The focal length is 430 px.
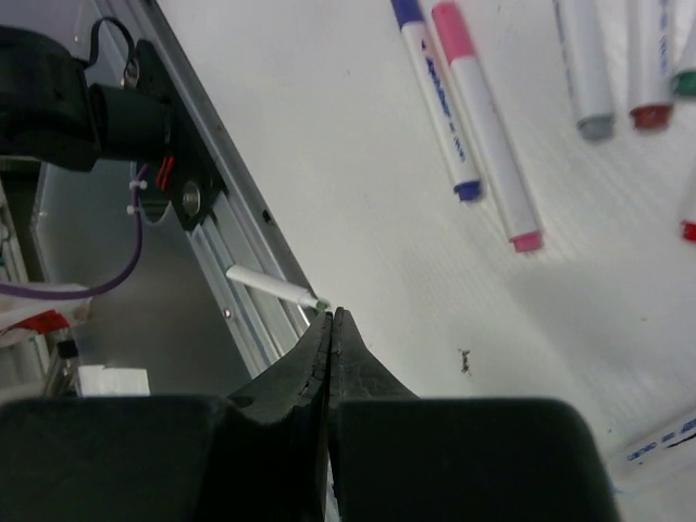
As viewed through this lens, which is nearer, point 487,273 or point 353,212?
point 487,273

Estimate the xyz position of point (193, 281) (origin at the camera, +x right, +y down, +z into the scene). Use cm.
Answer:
(-14.8, 1.6, 40.5)

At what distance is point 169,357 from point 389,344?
0.310 metres

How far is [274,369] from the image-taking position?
0.092 metres

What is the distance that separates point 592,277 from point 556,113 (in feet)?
0.225

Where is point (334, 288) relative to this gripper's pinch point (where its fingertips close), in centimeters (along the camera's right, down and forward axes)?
(-0.5, -0.4, 12.6)

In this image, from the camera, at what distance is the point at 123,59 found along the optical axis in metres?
0.457

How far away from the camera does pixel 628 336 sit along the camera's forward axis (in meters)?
0.164

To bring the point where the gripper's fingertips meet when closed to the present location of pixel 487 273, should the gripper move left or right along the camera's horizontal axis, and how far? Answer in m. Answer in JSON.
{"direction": "right", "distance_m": 0.070}

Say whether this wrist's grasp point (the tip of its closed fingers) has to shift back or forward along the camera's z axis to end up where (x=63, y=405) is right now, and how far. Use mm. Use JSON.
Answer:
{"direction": "back", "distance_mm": 115}

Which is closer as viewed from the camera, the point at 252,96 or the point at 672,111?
the point at 672,111

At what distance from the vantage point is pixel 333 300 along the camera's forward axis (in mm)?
276

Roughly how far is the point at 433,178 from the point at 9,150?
29.5 centimetres

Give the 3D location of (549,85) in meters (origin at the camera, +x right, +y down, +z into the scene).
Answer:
(0.082, -0.074, 0.176)

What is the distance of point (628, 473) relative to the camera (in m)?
0.167

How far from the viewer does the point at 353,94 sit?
9.80 inches

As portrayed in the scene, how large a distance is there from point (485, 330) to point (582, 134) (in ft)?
0.311

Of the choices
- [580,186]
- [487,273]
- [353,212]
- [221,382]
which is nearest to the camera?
[580,186]

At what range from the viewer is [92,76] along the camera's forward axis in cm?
52.0

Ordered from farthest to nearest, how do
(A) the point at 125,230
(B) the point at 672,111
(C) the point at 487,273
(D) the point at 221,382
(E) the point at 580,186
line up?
(A) the point at 125,230 → (D) the point at 221,382 → (C) the point at 487,273 → (E) the point at 580,186 → (B) the point at 672,111

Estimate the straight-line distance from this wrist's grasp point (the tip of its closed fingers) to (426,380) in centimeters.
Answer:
10.4

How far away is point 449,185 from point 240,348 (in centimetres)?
22.7

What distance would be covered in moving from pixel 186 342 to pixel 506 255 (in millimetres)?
340

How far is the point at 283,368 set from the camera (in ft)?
0.303

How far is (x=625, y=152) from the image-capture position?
0.159 metres

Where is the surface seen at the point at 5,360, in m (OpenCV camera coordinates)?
(-1.050, 0.294, 1.296)
